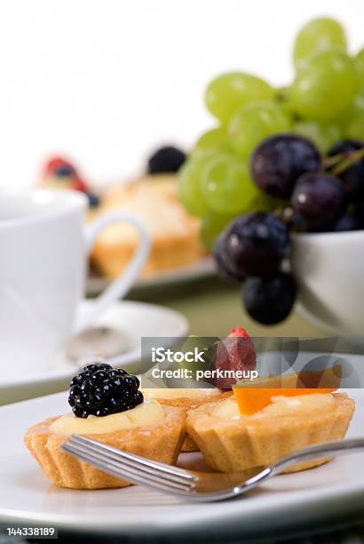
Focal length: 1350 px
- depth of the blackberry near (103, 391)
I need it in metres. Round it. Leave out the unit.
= 0.40
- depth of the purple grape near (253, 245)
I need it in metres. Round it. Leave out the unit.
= 0.51
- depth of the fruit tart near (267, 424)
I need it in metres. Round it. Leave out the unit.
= 0.39
